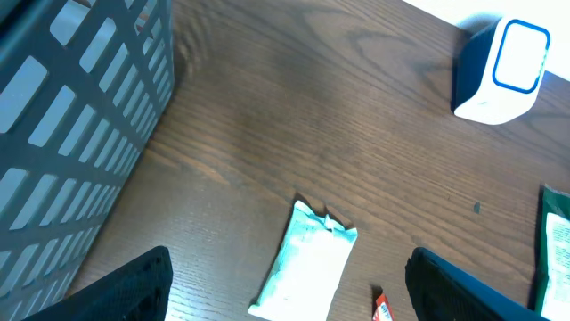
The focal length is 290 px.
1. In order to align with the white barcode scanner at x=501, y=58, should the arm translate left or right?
right
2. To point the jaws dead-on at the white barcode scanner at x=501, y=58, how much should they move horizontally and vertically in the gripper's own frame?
right 27.5 centimetres, up 2.9 centimetres
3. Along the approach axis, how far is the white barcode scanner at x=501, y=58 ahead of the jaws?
31.8 centimetres
